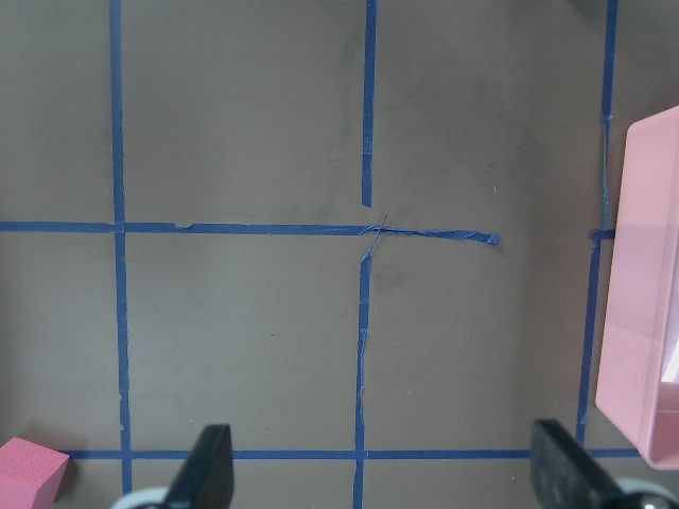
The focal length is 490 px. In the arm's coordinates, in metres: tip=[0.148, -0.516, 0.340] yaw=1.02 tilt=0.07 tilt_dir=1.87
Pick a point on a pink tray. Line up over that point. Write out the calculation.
Pink tray: at (638, 389)
Spot straight below the gripper: (341, 296)
Gap right in the picture ≈ 0.262 m
Gap up in the picture ≈ -0.083 m
Picture right, in the arm's axes = (cos(yaw), sin(yaw)) = (cos(1.02), sin(1.02)) = (0.523, 0.852)
Picture up, in the arm's axes = (-sin(yaw), cos(yaw)) = (-0.852, 0.523)
Move = gap right × picture right + gap up × picture up = 0.262 × (0.523, 0.852) + (-0.083) × (-0.852, 0.523) = (0.208, 0.180) m
Target = tip + move = (0.148, -0.516) + (0.208, 0.180) = (0.356, -0.336) m
Length of the move = √(0.208² + 0.180²) = 0.275 m
Already lined up (within 0.02 m)? 0.275 ≥ 0.02, so no
